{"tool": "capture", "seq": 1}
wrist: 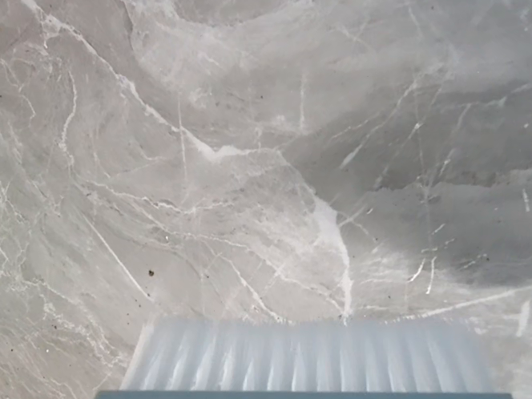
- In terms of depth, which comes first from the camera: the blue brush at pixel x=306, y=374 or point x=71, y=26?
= blue brush at pixel x=306, y=374
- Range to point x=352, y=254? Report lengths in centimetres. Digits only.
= 21.1
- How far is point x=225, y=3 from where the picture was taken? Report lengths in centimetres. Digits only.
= 26.0
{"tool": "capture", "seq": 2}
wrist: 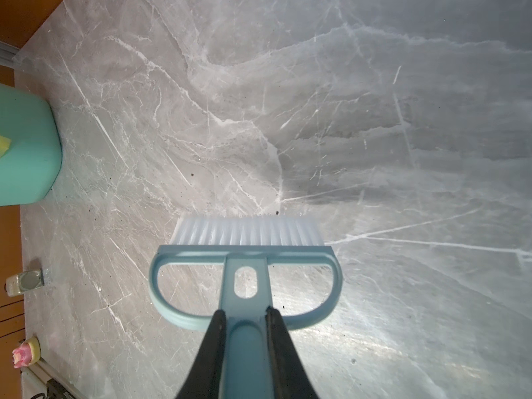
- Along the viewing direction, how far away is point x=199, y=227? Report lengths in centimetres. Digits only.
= 14.2
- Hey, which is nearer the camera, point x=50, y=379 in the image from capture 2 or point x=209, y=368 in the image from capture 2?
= point x=209, y=368 in the image from capture 2
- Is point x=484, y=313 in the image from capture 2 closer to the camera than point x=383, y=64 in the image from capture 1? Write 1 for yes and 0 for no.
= 1
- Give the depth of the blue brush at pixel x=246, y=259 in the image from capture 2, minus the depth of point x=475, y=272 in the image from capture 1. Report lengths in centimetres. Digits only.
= -6.4
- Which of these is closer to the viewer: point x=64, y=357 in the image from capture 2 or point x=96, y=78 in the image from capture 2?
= point x=96, y=78 in the image from capture 2
